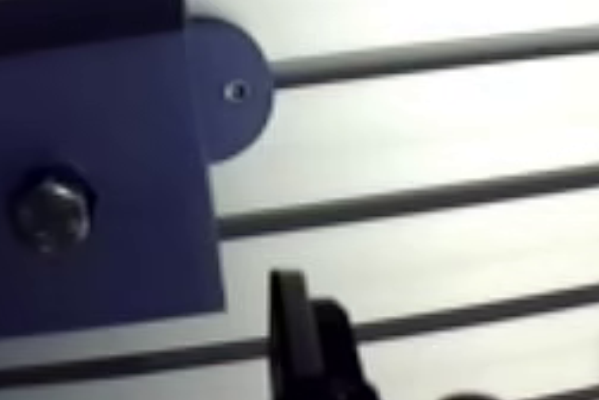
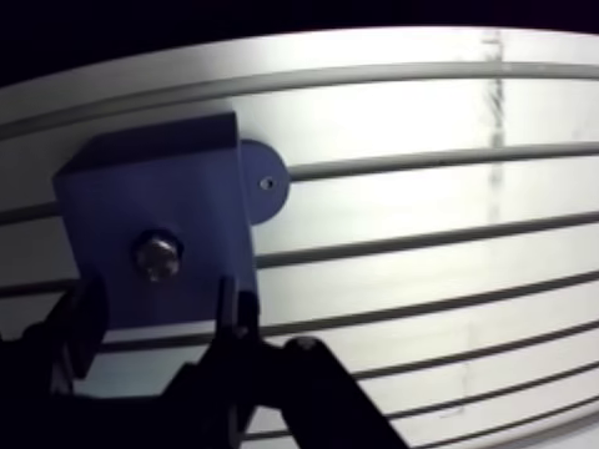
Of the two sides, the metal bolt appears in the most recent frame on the left.
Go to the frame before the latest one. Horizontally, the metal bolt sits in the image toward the left.
